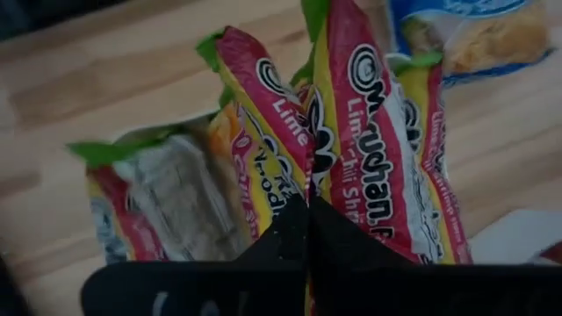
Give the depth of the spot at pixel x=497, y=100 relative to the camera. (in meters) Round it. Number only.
0.26
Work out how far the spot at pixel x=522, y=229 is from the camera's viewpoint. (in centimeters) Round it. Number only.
25
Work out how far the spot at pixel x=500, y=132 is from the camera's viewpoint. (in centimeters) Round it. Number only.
26
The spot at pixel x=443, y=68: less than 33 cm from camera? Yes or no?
Yes
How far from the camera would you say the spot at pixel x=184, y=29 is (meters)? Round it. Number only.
0.22
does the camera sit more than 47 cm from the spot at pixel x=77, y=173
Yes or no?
No
